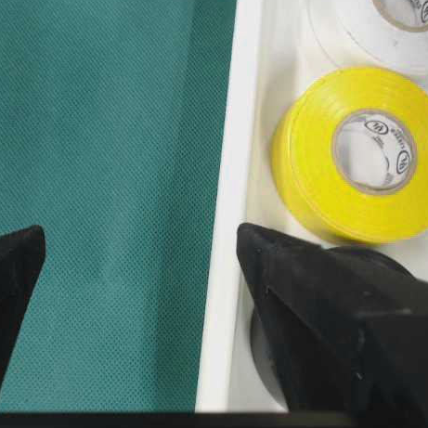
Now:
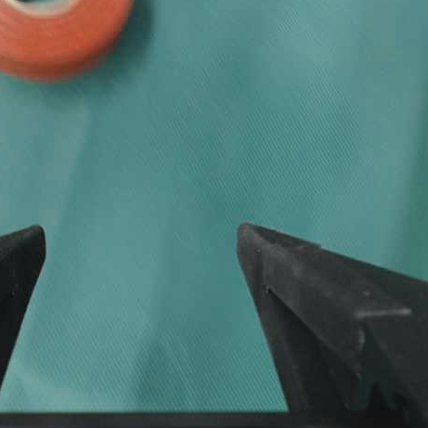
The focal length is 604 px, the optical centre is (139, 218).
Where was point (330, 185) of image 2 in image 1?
[110, 43]
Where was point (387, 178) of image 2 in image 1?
[166, 29]
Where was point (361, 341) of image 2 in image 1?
on the gripper
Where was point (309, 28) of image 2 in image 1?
out of view
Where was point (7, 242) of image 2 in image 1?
on the gripper
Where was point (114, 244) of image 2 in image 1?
out of view
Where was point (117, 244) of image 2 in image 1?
out of view
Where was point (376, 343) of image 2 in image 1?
on the gripper
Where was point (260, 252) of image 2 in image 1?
on the gripper
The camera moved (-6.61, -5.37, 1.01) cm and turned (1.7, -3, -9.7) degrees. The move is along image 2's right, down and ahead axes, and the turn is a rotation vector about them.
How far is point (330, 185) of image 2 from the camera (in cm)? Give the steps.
In image 1: (110, 43)
Lens distortion: small
Corrected for the turn = (110, 43) rotated by (-1.7, 3, 9.7) degrees = (170, 62)
Shift in x = 170 - 330 = -160 px
Pixels from centre = 170 - 139 = 31 px
Depth = (focal length * move right - pixels from centre * move ahead) / shift = (604 * (-6.61) - 31 * 1.01) / (-160) = (-3992.44 - 31.31) / (-160) = -4023.75 / (-160) = 25.1 cm
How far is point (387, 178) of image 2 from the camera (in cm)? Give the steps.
In image 1: (166, 29)
Lens distortion: small
Corrected for the turn = (166, 29) rotated by (-1.7, 3, 9.7) degrees = (227, 57)
Shift in x = 227 - 387 = -160 px
Pixels from centre = 227 - 139 = 88 px
Depth = (focal length * move right - pixels from centre * move ahead) / shift = (604 * (-6.61) - 88 * 1.01) / (-160) = (-3992.44 - 88.88) / (-160) = -4081.32 / (-160) = 25.5 cm
